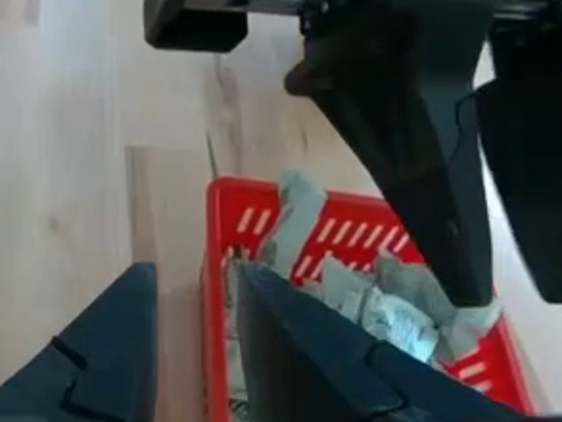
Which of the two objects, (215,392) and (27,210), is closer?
(215,392)

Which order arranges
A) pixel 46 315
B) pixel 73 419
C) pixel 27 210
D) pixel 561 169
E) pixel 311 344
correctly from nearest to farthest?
pixel 73 419
pixel 311 344
pixel 561 169
pixel 46 315
pixel 27 210

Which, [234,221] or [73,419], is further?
[234,221]

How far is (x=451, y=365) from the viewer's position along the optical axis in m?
0.259

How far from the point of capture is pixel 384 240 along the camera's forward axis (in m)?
0.276

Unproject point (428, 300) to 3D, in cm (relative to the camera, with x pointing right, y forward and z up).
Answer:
(5.4, 25.6, -3.4)

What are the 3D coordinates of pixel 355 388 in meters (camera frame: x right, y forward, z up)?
(0.007, 0.069, -0.019)

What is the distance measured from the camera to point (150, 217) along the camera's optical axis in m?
0.284

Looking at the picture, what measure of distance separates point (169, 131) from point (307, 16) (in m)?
0.155

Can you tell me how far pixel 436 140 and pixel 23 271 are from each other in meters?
0.171

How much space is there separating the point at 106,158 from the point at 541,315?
228 mm

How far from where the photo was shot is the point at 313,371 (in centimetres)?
7.6

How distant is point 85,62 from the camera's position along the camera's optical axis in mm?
319

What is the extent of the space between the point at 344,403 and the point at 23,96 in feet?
0.891

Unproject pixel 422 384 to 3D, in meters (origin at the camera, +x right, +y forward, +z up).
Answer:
(0.014, 0.071, -0.018)

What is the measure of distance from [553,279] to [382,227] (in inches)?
3.64

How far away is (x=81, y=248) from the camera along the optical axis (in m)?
0.262

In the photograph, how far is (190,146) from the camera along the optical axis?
1.035 feet

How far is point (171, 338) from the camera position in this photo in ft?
0.843

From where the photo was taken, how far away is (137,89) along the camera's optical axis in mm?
322

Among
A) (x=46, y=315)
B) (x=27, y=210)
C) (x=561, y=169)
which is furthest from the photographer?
(x=27, y=210)

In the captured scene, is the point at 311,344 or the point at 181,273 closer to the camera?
the point at 311,344

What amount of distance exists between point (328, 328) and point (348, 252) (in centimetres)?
19.5
